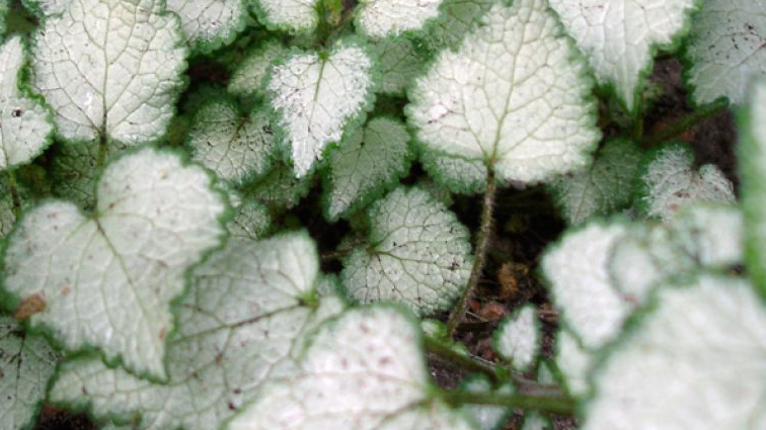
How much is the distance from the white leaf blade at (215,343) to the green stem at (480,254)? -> 4.9 cm
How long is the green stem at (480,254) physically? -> 2.9 cm
